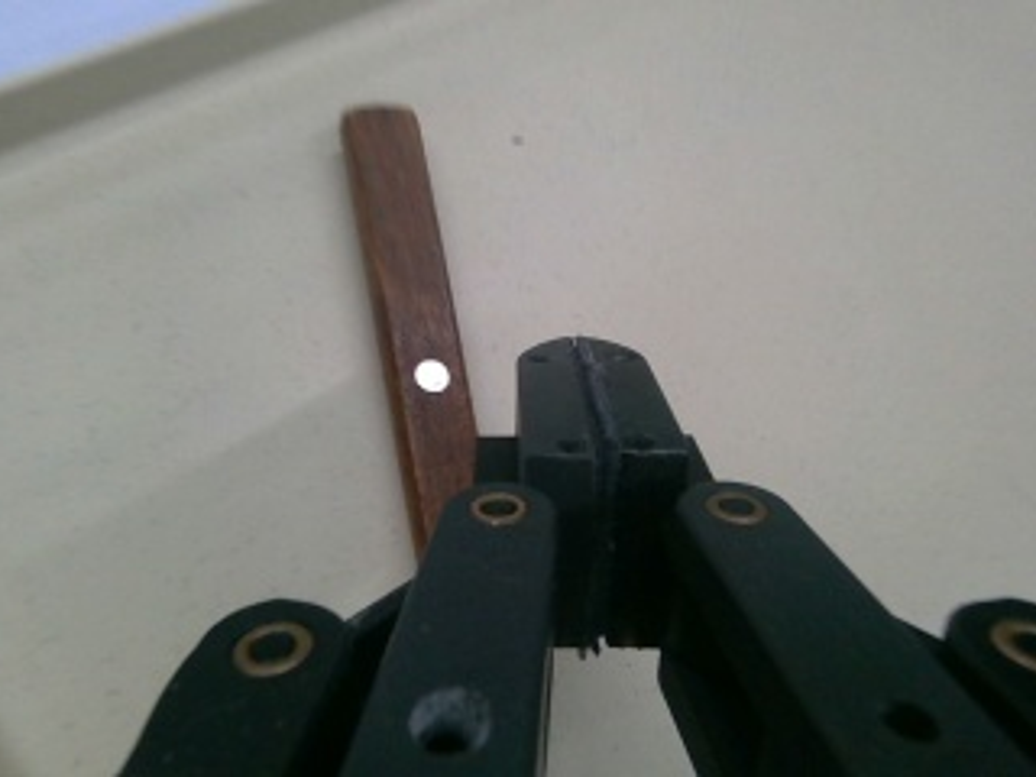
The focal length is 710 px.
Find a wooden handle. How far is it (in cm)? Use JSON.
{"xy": [380, 131], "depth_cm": 14.9}
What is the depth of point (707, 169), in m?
0.177
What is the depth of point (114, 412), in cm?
12.2
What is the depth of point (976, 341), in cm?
17.9
